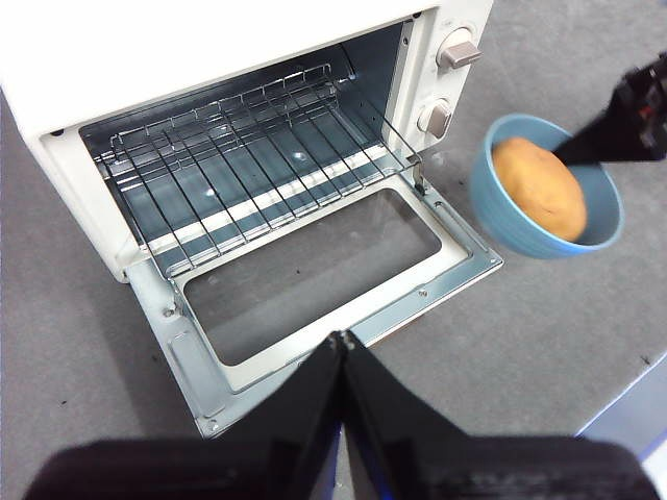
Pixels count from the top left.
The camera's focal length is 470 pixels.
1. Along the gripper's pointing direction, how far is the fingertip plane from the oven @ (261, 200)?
33.7 cm
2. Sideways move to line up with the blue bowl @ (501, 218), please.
13.5 cm right
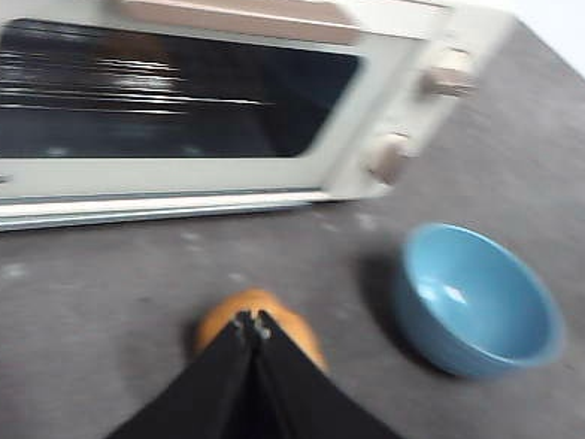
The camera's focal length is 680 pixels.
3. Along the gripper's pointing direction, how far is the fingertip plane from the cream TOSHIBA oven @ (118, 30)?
23.8 cm
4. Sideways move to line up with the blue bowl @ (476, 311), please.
17.2 cm right
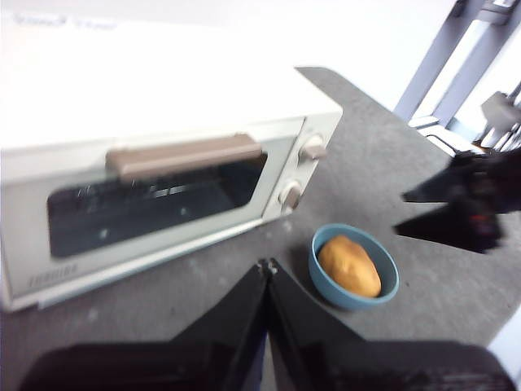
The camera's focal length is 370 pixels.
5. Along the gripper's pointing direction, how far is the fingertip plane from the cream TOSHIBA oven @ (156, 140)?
19.5 cm
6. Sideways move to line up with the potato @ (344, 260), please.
10.0 cm right
